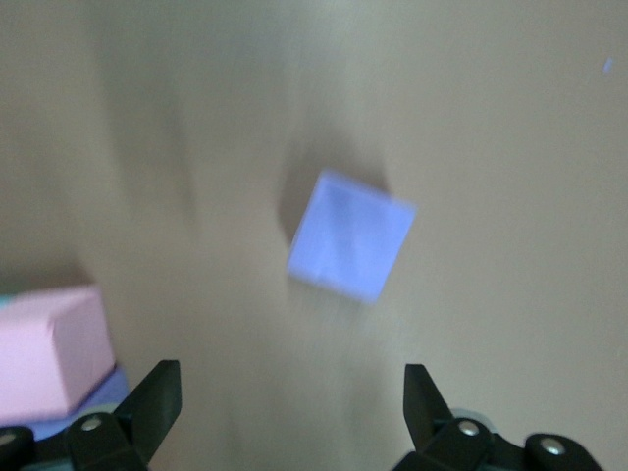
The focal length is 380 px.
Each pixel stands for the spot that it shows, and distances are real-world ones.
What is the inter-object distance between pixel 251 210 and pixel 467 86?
0.175 meters

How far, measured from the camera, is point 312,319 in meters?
0.291

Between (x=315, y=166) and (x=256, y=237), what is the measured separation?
0.067 metres

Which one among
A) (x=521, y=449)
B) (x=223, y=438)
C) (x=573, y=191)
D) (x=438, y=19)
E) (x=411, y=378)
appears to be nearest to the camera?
(x=521, y=449)

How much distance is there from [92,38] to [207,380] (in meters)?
0.257

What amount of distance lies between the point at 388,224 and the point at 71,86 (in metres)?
0.232

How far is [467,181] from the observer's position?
0.276 meters

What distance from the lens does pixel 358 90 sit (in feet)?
0.861

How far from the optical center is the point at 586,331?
30.0cm

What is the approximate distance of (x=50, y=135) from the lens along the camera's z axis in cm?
26.1

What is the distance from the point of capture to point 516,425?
1.028ft

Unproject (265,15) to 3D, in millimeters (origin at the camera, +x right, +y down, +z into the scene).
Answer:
(-35, -150, 252)

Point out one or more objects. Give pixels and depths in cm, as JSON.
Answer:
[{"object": "pink block", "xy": [50, 348], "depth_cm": 23.1}, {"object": "purple block", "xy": [350, 247], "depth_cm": 22.3}]

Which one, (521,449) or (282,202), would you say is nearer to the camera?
(521,449)

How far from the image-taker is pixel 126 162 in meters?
0.266

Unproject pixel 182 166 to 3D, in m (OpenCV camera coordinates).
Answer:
(-0.095, -0.052, 0.268)

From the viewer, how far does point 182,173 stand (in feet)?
0.881

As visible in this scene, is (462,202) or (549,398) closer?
(462,202)
